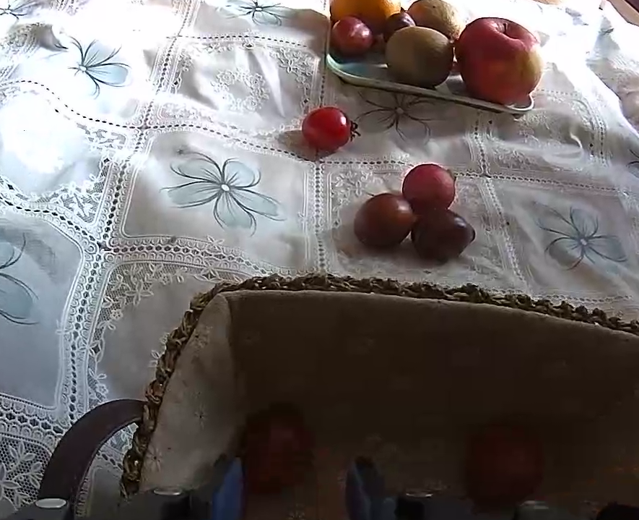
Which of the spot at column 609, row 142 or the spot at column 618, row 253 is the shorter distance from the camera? the spot at column 618, row 253
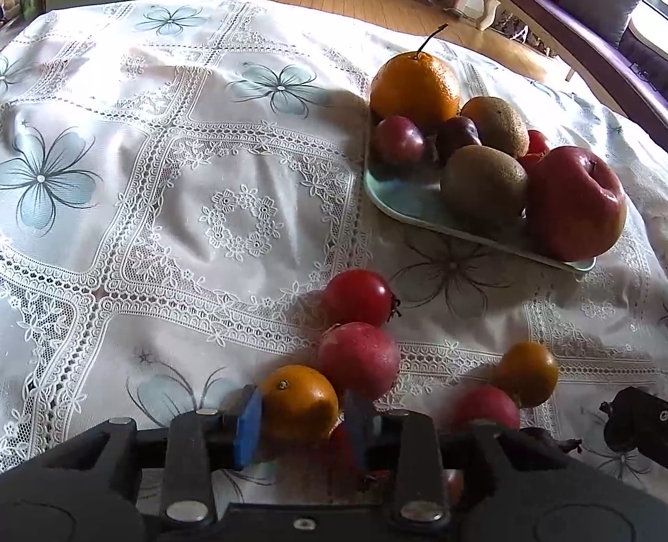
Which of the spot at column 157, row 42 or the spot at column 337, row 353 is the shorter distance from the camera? the spot at column 337, row 353
